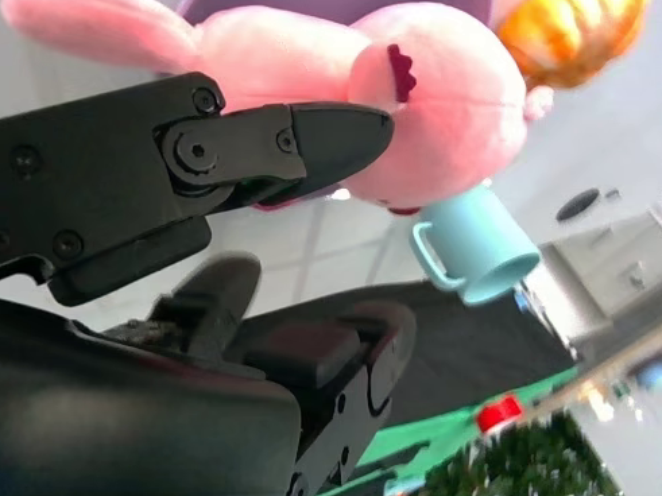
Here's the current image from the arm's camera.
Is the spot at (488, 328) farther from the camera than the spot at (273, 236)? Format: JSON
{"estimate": true}
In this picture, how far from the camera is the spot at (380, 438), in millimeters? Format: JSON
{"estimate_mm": 909}
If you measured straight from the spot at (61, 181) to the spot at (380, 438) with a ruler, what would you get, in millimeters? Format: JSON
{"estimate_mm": 911}
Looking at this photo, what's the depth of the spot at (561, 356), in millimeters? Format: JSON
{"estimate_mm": 1066}
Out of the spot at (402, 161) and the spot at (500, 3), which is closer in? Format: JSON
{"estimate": "spot at (402, 161)"}
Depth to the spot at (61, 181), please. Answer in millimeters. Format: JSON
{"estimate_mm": 72}
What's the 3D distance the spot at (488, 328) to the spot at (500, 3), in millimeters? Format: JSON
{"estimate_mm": 794}
